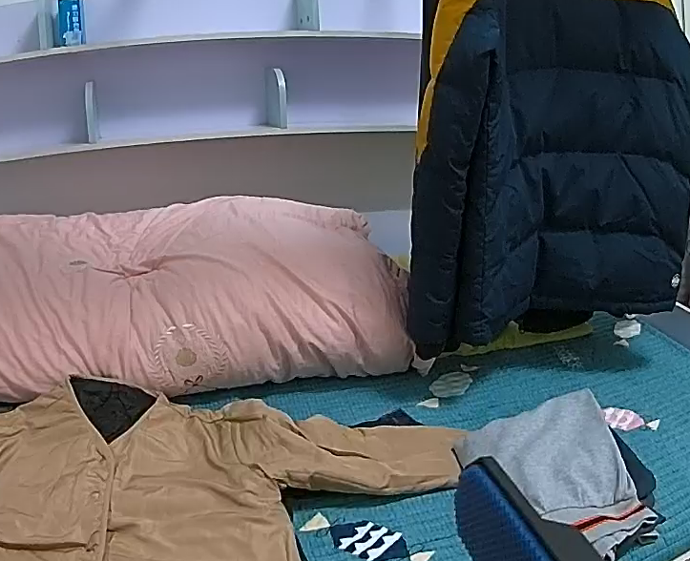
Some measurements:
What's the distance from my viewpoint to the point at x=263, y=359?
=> Approximately 93 centimeters.
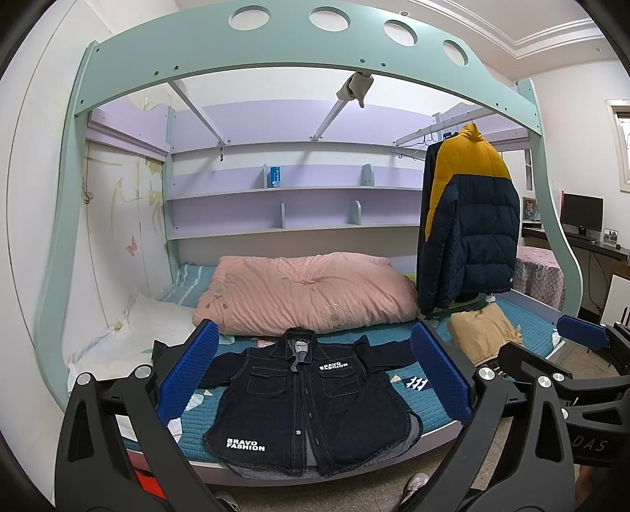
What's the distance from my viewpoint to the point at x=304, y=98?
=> Approximately 134 centimeters.
